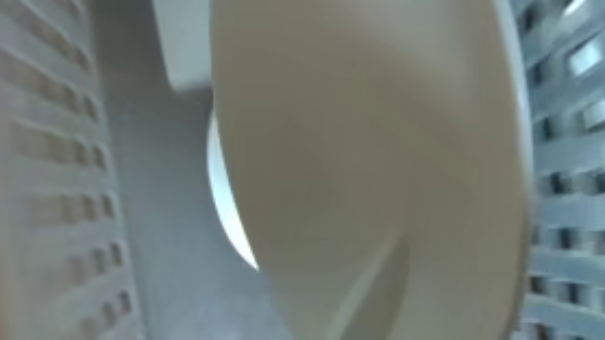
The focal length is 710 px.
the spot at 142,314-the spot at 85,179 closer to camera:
the spot at 85,179
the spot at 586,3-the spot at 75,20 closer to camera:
the spot at 586,3
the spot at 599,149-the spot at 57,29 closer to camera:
the spot at 599,149
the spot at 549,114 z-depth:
7 inches
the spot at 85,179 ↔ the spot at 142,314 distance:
2 inches
